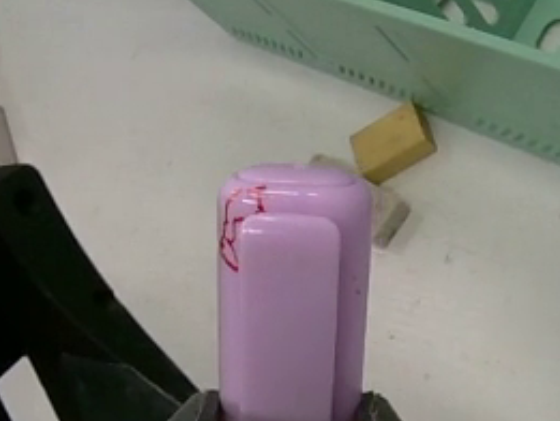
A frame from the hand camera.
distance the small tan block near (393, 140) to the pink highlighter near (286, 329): 24.0 centimetres
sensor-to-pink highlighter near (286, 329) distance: 12.6 centimetres
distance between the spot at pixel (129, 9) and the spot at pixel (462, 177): 27.1 centimetres
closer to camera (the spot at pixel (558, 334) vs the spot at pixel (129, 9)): the spot at pixel (558, 334)
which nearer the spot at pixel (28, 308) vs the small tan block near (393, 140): the spot at pixel (28, 308)
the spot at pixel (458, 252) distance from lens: 33.1 centimetres
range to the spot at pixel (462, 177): 34.4 centimetres
